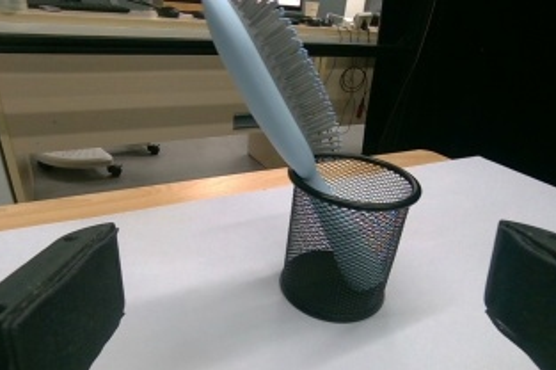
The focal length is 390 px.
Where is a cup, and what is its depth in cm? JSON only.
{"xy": [347, 221], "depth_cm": 23.5}
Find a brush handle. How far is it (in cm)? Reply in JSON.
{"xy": [233, 40], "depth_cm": 18.8}
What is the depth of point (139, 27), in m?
1.199
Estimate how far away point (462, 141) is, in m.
1.492
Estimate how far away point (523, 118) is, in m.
1.273
